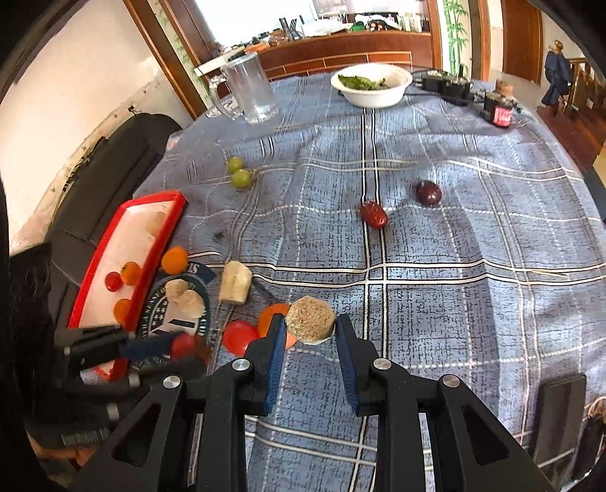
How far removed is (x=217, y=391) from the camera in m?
0.063

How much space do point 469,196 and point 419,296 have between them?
14.2 centimetres

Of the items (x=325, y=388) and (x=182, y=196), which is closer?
(x=325, y=388)

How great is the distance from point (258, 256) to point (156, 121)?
1376 mm

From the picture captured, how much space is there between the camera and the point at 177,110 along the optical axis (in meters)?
1.248

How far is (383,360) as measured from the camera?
0.267 ft

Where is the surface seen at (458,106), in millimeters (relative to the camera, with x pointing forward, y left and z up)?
(309, -291, 302)

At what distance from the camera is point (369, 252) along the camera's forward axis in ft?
0.691

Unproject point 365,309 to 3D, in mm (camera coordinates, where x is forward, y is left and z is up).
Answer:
(187, -47, -40)

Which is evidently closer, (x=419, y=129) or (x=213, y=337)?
(x=213, y=337)

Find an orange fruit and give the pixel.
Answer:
[271,320]

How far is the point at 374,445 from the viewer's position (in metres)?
0.125

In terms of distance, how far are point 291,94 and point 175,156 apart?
0.319 m

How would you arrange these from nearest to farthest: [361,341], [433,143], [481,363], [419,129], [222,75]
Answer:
[361,341] < [481,363] < [433,143] < [419,129] < [222,75]

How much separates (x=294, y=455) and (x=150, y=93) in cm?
191.4

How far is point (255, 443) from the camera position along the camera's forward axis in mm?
146

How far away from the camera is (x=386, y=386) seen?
0.069 meters

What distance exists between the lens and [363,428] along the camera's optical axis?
0.442 ft
